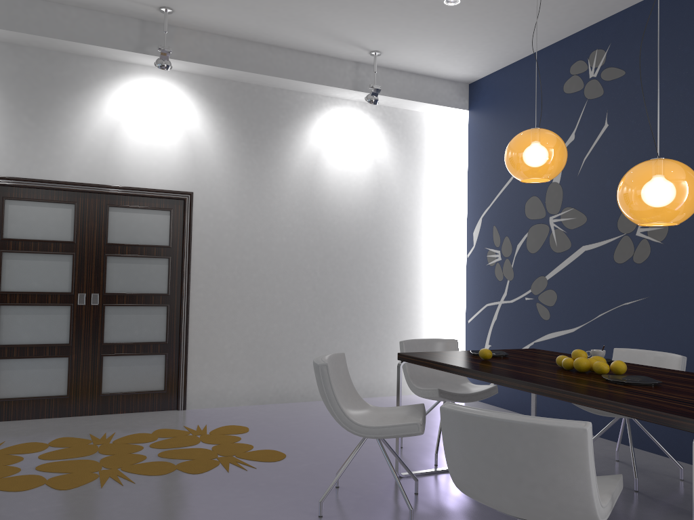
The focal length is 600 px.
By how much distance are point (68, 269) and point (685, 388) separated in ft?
15.7

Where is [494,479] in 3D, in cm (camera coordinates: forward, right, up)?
(198, 49, -72)

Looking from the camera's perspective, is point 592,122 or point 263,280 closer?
point 592,122

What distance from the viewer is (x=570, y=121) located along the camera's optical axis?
5.37 metres

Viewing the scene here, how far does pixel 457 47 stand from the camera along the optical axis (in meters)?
5.75

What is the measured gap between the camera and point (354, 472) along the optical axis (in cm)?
389

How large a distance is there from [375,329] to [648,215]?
159 inches

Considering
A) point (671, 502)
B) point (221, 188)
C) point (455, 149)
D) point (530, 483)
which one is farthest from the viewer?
point (455, 149)

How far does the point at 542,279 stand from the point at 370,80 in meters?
2.66

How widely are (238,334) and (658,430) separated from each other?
370cm

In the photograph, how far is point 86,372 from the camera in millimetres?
5316

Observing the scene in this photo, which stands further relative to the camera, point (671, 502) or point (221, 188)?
point (221, 188)

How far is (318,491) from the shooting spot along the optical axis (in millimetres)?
3516

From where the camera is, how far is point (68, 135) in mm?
5287

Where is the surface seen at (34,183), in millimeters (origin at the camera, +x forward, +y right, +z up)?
(5157, -2678, 654)

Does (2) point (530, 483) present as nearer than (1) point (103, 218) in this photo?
Yes

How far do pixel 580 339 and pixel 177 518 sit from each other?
3.62 m

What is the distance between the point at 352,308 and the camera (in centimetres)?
642

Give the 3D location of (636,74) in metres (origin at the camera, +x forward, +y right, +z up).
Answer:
(4.76, 2.29, 1.47)

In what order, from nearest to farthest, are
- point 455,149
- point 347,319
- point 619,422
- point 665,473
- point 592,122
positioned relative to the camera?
point 665,473
point 619,422
point 592,122
point 347,319
point 455,149

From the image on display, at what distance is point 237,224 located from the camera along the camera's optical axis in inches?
233

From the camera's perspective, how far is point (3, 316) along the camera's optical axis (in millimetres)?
5072

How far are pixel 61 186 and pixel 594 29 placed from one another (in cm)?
481
